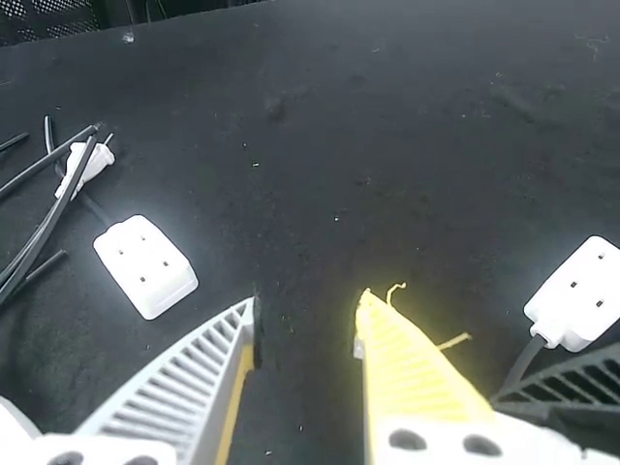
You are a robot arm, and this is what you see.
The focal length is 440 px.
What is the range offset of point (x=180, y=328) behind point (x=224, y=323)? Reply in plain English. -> Depth difference is 9.9 cm.
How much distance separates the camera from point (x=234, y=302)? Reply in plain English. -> It's about 21.4 cm away.
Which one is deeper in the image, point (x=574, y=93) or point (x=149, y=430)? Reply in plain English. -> Point (x=574, y=93) is more distant.
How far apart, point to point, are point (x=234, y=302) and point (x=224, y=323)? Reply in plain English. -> Just about 10.8 cm.
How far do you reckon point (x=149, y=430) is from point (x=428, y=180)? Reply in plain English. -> Straight line: 21.9 cm.
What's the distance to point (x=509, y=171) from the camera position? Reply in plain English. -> I'd say 26.3 cm.
